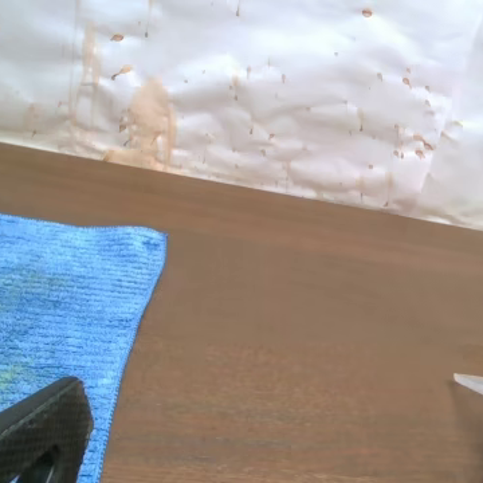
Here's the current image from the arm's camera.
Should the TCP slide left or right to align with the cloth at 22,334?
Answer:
The cloth at 22,334? left.
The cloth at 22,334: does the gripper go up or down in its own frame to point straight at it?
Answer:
It's down in the gripper's frame.
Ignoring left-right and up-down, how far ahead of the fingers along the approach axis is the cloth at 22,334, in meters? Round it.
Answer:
The cloth at 22,334 is 0.16 m ahead.
